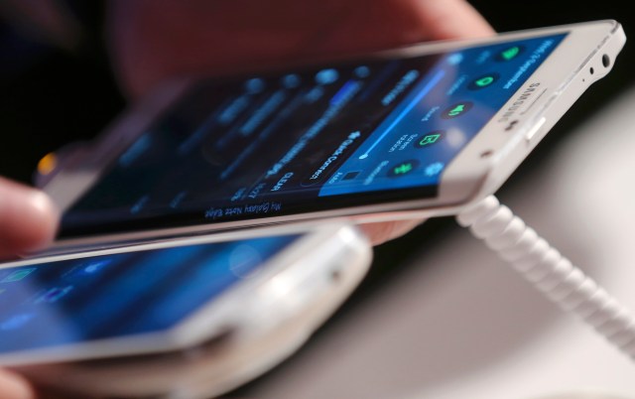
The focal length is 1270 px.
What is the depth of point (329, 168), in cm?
32.5
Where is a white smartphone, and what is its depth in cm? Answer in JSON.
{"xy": [329, 139], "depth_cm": 34.0}
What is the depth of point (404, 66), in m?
0.36
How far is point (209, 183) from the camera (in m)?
0.35
